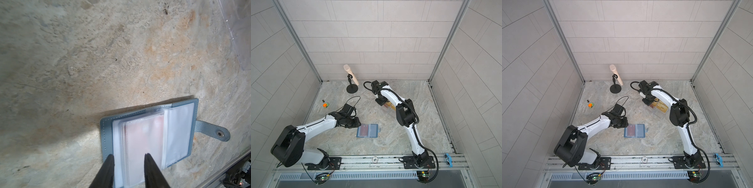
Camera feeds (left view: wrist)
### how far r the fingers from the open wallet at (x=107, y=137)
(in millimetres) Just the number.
37

